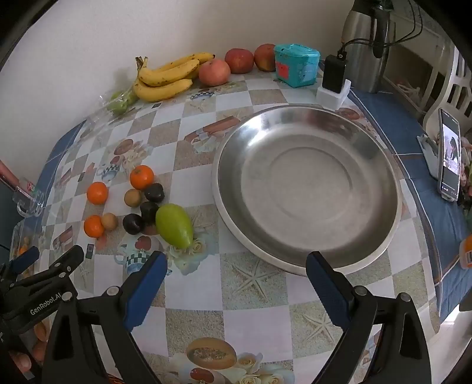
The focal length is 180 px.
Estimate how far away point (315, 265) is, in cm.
9.0
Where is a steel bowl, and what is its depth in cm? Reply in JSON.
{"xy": [300, 182], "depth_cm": 21.1}
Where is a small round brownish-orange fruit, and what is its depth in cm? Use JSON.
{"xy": [97, 192], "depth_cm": 22.5}
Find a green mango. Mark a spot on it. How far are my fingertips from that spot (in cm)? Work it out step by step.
Where the fingertips would meet: pixel (236, 253), depth ≈ 12.9 cm
Green mango: pixel (173, 220), depth ≈ 17.8 cm
Forward = object depth − fingertip depth = 17.8 − 12.9 = 4.9 cm
Right of the fingertips ≈ -6.5 cm
Down from the fingertips ≈ -1.9 cm
Total distance = √(forward² + right² + down²) = √(4.9² + (-6.5)² + (-1.9)²) = 8.4 cm
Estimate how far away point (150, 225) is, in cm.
21.4
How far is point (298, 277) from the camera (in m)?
0.164
